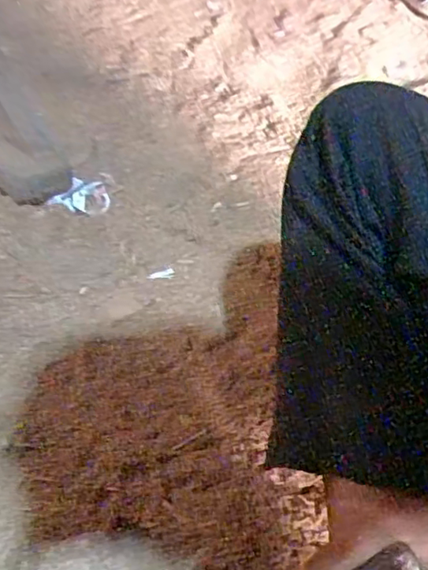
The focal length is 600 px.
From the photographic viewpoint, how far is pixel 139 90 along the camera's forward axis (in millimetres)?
1128

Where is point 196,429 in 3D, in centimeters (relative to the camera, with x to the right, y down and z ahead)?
(-1.8, 15.2, 61.8)

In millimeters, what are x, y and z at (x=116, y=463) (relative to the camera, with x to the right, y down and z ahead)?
(-98, 179, 592)

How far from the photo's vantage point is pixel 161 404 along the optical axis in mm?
642

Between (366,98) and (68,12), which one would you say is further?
(68,12)

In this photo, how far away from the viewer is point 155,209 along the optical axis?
0.866 m

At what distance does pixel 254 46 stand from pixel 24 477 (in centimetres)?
97.2

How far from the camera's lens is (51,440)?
0.618m

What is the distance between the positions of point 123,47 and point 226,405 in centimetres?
87.9

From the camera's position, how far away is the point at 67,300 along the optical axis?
74.0 centimetres

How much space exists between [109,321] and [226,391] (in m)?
0.172

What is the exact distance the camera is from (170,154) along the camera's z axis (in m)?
0.951

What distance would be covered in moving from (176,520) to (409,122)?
0.396 meters

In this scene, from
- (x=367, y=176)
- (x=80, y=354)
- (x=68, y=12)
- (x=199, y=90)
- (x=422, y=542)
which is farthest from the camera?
(x=68, y=12)

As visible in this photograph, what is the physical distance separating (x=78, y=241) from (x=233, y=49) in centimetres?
62.2

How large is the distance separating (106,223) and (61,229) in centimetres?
6.2

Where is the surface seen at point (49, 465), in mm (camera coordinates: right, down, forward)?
(-165, 181, 592)

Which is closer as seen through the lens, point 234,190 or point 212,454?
point 212,454

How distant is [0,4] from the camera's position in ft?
4.372

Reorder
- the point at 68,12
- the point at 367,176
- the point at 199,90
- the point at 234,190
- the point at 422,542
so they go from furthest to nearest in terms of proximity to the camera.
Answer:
the point at 68,12
the point at 199,90
the point at 234,190
the point at 367,176
the point at 422,542

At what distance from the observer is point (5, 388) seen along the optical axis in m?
0.662

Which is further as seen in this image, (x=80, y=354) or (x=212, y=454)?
(x=80, y=354)

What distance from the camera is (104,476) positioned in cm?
58.1
